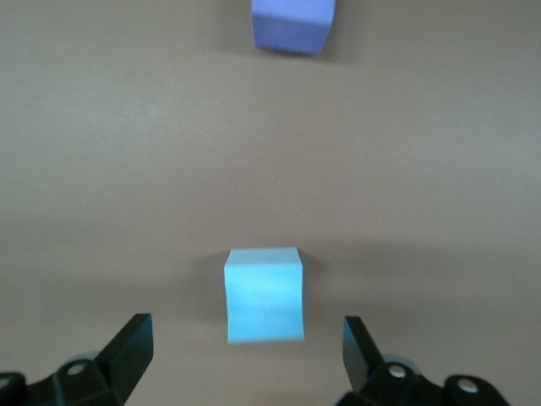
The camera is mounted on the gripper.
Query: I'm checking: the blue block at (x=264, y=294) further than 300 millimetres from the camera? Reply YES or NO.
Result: NO
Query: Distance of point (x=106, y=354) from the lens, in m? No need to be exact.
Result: I'd say 0.12 metres.
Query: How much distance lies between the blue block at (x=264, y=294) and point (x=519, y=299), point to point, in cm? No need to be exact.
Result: Straight line: 26 centimetres.
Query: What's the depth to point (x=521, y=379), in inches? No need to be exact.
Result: It's roughly 13 inches from the lens.
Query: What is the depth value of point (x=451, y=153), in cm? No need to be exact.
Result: Maybe 31 centimetres.
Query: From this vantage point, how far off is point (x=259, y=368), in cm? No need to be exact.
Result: The depth is 32 centimetres.
